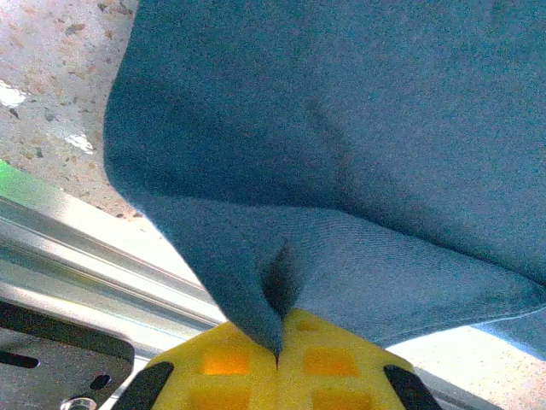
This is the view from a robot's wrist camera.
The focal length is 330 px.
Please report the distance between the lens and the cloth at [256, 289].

86 mm

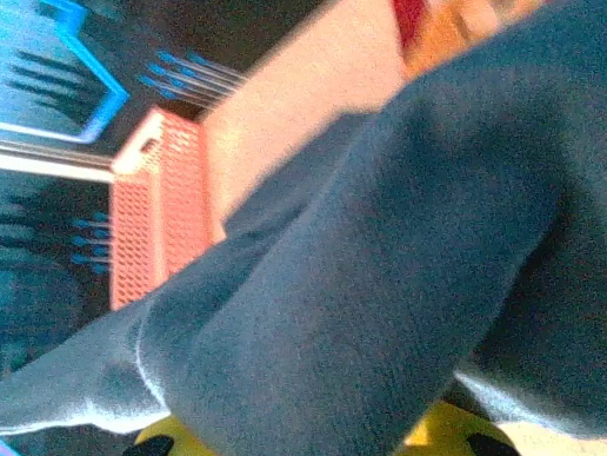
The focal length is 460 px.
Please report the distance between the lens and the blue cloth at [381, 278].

68 mm

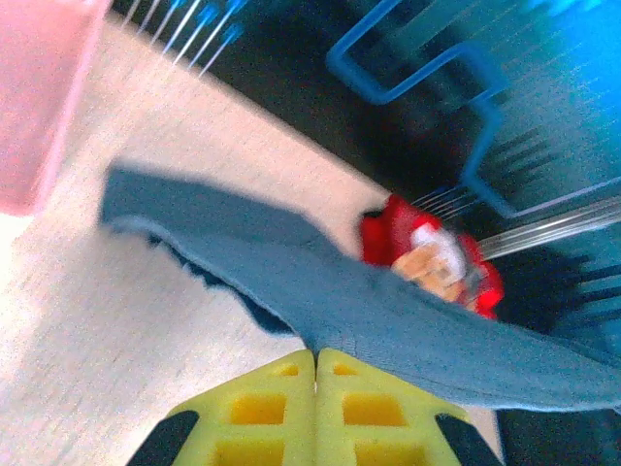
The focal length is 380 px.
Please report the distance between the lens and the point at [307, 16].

476 mm

